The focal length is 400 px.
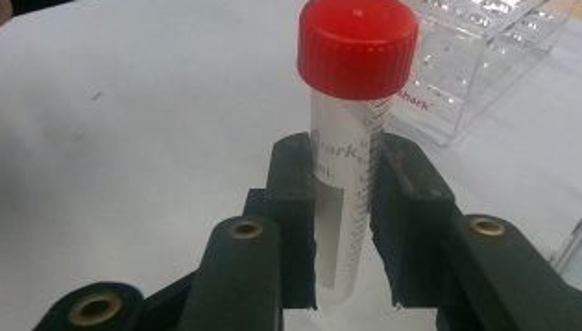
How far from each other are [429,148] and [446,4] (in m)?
0.081

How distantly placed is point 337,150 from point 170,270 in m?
0.140

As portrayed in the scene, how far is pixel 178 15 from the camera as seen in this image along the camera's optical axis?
1.177 ft

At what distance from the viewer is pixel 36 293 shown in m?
0.183

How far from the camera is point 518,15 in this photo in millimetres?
207

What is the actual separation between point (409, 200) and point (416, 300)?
2.2cm

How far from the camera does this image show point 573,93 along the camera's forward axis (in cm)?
27.2

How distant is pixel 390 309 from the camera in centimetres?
17.2

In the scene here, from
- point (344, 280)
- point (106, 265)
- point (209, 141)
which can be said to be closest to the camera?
point (344, 280)

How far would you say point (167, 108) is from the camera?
0.889 feet

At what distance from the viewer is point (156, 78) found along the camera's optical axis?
11.58 inches

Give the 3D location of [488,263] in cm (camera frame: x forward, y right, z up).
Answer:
(6.1, 3.1, -1.5)

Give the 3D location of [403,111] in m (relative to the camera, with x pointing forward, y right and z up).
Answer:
(0.250, 0.071, 0.034)

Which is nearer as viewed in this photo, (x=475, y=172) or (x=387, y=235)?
(x=387, y=235)

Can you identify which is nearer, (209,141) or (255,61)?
(209,141)

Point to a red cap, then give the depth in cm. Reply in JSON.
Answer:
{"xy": [357, 45], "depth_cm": 5.6}

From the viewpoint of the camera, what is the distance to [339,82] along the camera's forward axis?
61mm

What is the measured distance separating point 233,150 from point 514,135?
175 millimetres
